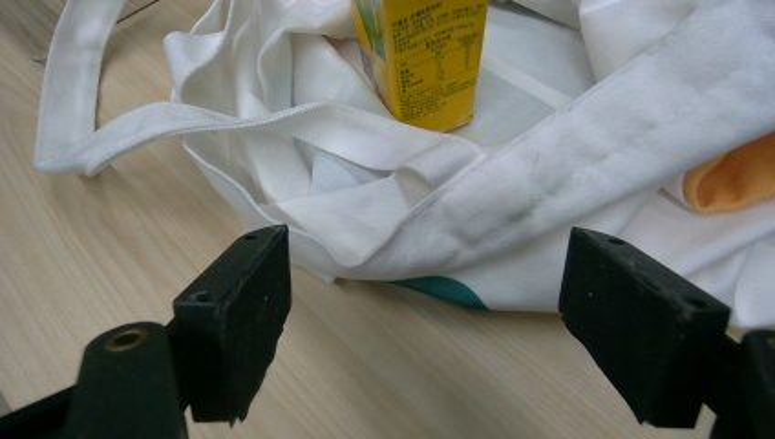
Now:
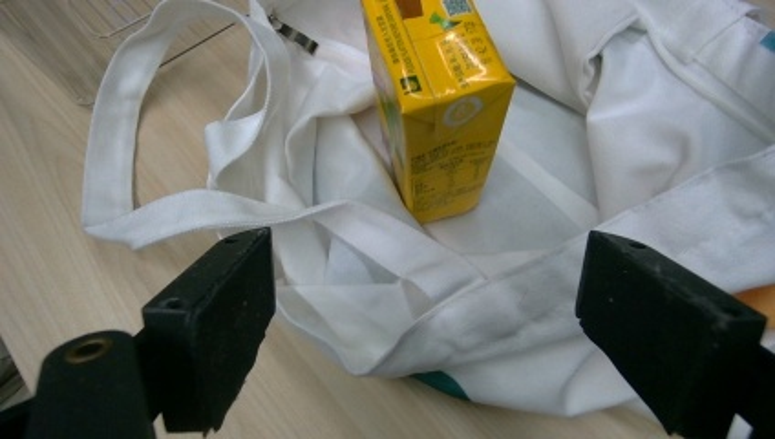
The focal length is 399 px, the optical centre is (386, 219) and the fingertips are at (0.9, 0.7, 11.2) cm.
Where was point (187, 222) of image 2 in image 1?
[147, 130]
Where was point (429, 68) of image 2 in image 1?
out of view
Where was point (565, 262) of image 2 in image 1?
[578, 118]
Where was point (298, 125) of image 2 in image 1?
[270, 40]
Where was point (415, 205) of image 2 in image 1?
[404, 109]
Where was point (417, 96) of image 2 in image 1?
out of view
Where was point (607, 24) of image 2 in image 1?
out of view
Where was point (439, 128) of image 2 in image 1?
out of view
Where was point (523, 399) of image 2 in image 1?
[548, 295]
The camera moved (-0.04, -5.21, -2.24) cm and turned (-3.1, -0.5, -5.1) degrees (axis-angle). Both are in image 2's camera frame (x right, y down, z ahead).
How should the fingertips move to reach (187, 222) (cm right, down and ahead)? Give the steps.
Match in image 1: (147, 130)
Lens distortion: small
With the camera's turn undone = (147, 130) rotated by (3.1, 0.5, 5.1) degrees = (158, 86)
Parallax in y = 86 - 222 = -136 px
Pixels from centre = 86 - 219 = -133 px
Depth = (focal length * move down - pixels from centre * move ahead) / parallax = (399 * (-5.21) - (-133) * (-2.24)) / (-136) = (-2078.79 - 297.92) / (-136) = -2376.71 / (-136) = 17.5 cm
Right of the camera = (x - centre x) * depth / focal length = (187 - 386) * 17.5 / 399 = -8.7 cm
Down from the camera = (y - centre y) * depth / focal length = (222 - 219) * 17.5 / 399 = 0.1 cm
From the fingertips = (right, down, depth) - fingertips = (-8.7, 0.1, 17.5) - (0.9, 0.7, 11.2) = (-9.6, -0.6, 6.3) cm
Would the fingertips close on that exact spot? no
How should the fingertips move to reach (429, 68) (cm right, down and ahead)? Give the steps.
Match in image 1: out of view, so can't triangulate
Estimated depth: about 13.5 cm
Right of the camera = (x - centre x) * depth / focal length = (429 - 386) * 13.5 / 399 = 1.5 cm
Down from the camera = (y - centre y) * depth / focal length = (68 - 219) * 13.5 / 399 = -5.1 cm
From the fingertips = (right, down, depth) - fingertips = (1.5, -5.1, 13.5) - (0.9, 0.7, 11.2) = (0.6, -5.8, 2.3) cm
Would the fingertips close on that exact spot? no
